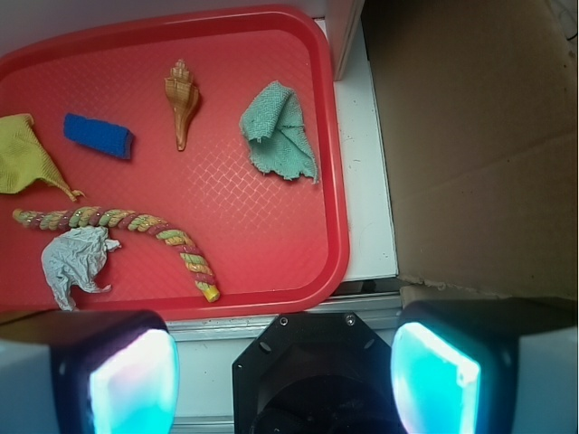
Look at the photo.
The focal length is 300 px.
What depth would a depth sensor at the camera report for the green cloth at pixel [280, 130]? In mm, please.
298
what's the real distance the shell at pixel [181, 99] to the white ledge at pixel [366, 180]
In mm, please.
208
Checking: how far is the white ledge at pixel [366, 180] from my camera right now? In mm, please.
312
